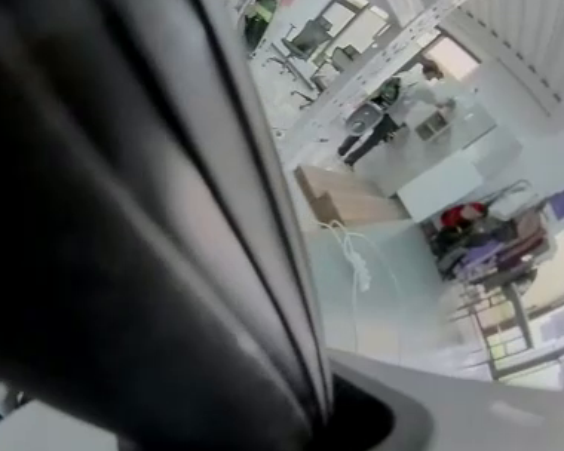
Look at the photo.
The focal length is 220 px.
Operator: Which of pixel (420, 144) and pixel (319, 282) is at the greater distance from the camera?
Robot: pixel (420, 144)
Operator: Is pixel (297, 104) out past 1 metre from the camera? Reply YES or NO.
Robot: YES
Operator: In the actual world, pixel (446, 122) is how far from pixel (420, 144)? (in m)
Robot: 0.5
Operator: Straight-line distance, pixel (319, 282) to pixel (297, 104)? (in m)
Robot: 3.1
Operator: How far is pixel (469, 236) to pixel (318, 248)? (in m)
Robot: 2.6
